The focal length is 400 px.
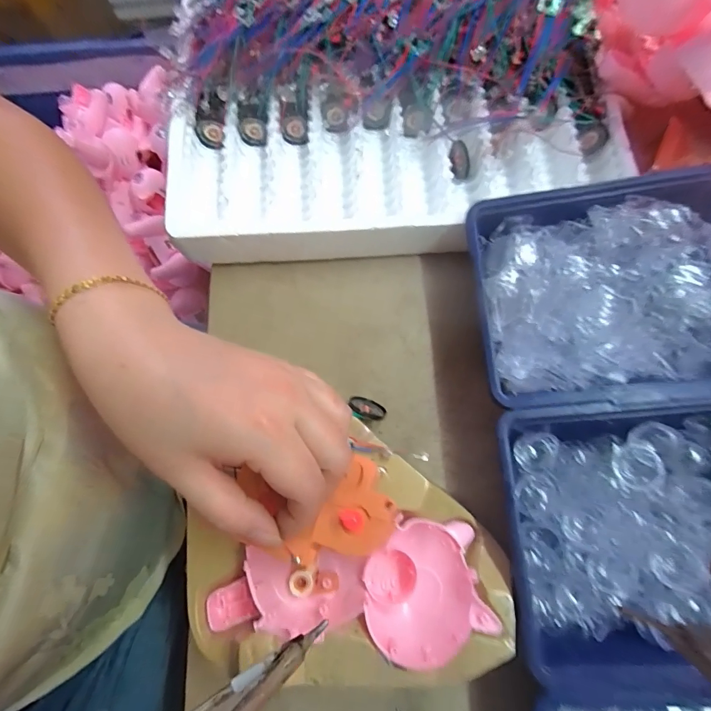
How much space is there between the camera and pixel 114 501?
0.277 meters

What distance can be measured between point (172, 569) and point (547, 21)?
0.530m

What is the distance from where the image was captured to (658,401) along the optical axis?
0.214m

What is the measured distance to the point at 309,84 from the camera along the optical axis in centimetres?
34.3

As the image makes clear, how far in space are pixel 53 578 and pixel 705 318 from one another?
43.1cm

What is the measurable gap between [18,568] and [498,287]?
0.337 m

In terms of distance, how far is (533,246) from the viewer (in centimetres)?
26.5

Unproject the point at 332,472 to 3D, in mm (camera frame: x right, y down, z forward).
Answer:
(-10, 56, 182)

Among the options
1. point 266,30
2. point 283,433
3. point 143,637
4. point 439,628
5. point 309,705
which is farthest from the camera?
point 266,30

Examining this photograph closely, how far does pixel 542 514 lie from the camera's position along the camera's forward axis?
0.730 feet

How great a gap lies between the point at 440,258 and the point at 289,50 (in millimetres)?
193

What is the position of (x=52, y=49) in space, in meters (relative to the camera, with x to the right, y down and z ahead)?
(-0.551, -0.552, 0.816)

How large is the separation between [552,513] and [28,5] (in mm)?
1353

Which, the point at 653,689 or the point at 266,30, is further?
the point at 266,30

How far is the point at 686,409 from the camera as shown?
21.0 cm

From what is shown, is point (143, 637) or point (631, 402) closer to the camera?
point (631, 402)

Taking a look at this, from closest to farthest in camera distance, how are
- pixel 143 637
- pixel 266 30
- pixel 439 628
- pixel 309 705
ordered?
pixel 439 628, pixel 309 705, pixel 143 637, pixel 266 30

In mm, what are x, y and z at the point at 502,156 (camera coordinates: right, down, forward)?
(114, -150, 318)

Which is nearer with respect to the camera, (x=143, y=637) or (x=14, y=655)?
(x=14, y=655)

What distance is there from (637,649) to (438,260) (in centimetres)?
27.6

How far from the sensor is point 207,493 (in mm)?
167

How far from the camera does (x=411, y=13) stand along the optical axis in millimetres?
333

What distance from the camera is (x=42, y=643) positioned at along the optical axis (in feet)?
0.815
